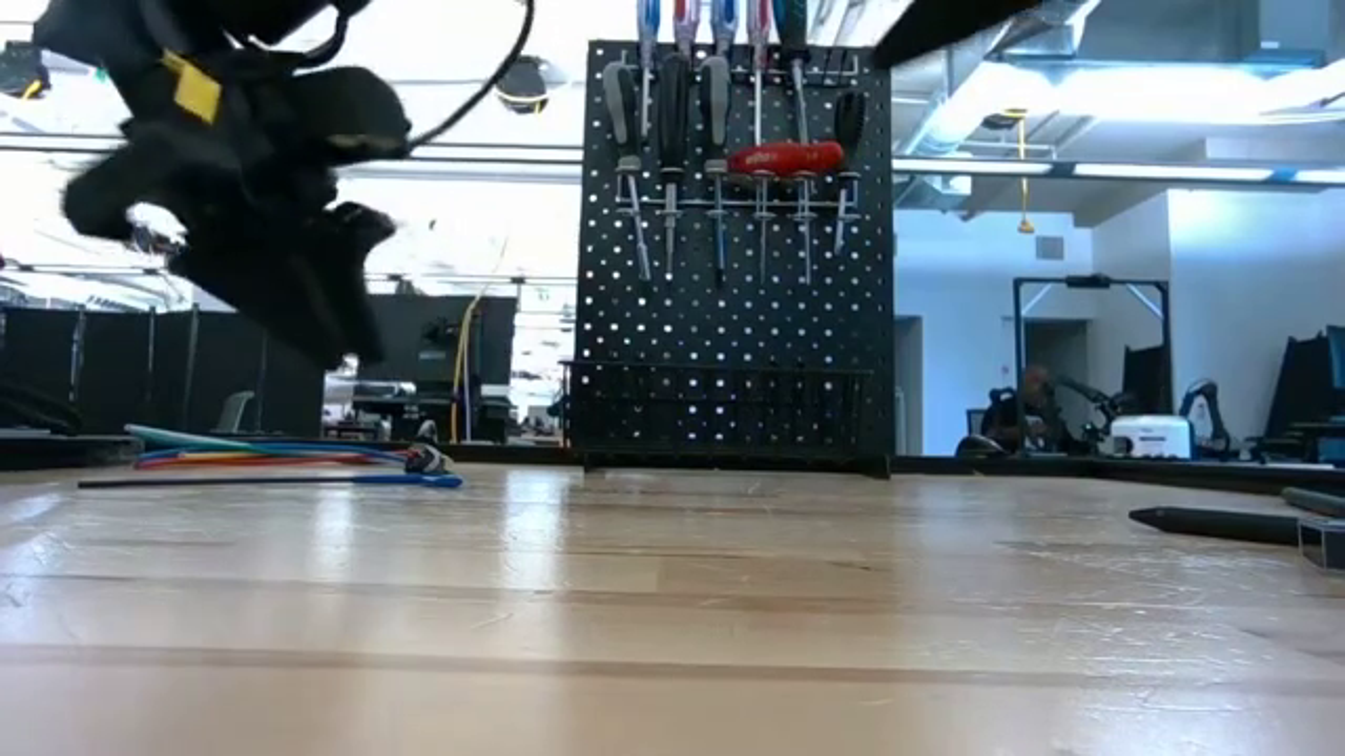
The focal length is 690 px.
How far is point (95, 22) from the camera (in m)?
0.311
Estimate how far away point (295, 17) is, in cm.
33.1
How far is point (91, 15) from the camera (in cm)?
31.1
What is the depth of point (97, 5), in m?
0.309
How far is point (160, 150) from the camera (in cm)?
25.0
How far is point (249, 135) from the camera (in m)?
0.312
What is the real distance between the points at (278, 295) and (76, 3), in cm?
16.0
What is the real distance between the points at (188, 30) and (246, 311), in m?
0.135
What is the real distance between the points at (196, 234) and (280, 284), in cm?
3.7
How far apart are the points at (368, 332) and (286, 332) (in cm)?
4.9
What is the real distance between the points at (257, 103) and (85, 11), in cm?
8.5
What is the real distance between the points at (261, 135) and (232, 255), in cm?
5.6
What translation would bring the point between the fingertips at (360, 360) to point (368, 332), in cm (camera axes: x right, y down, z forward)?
-0.3, -1.5, 1.7
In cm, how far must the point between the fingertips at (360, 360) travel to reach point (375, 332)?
2.3
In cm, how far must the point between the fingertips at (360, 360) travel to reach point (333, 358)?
2.3
